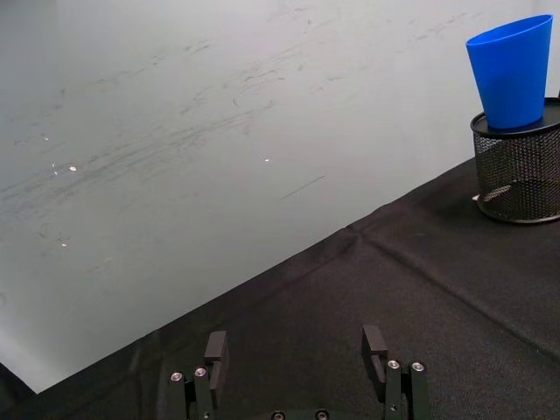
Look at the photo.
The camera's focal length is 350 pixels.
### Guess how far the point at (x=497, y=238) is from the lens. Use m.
0.333 meters

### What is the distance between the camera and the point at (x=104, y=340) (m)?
0.696 meters

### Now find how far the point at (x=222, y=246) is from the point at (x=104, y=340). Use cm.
30.5 centimeters

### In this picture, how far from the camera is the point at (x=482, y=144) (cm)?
33.3 centimeters

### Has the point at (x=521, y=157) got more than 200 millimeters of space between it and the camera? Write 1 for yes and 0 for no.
1

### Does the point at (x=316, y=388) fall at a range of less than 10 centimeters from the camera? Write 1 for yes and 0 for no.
0

